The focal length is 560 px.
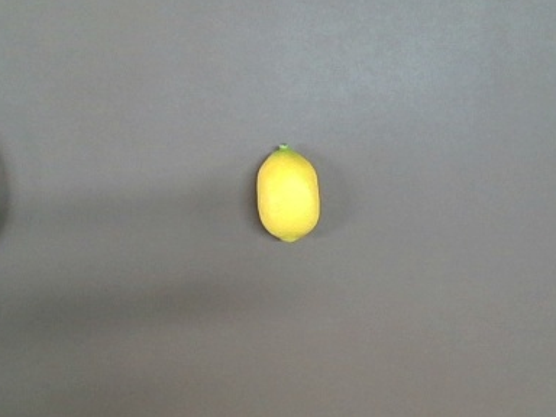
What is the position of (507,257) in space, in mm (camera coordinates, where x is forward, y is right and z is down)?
(585, 243, 52)

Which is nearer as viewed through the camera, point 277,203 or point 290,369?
point 277,203

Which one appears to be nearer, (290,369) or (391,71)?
(391,71)

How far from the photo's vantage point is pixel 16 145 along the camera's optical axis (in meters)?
0.566

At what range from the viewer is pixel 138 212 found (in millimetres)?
577

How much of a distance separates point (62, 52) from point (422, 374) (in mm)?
498

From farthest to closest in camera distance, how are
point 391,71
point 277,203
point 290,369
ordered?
point 290,369 > point 391,71 > point 277,203

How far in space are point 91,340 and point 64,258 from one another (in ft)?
0.307

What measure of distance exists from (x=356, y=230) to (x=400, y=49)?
18.4 centimetres

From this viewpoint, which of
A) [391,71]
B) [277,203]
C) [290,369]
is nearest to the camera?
[277,203]

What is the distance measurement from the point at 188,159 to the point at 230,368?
228mm

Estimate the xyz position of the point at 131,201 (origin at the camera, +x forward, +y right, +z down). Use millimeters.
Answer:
(576, -150, -6)

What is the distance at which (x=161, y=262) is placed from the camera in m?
0.585

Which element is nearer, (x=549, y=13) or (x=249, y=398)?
(x=549, y=13)

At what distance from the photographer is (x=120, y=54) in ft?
1.821

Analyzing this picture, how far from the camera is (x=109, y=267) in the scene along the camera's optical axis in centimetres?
58.5

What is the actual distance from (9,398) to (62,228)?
0.204 m

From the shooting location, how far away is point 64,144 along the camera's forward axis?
22.30 inches

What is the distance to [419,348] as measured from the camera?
23.58 inches

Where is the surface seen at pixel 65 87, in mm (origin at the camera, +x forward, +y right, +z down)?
(559, -208, -118)

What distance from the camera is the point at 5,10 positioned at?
1.800ft

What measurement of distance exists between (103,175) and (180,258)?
114mm

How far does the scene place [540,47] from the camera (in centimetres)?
55.5
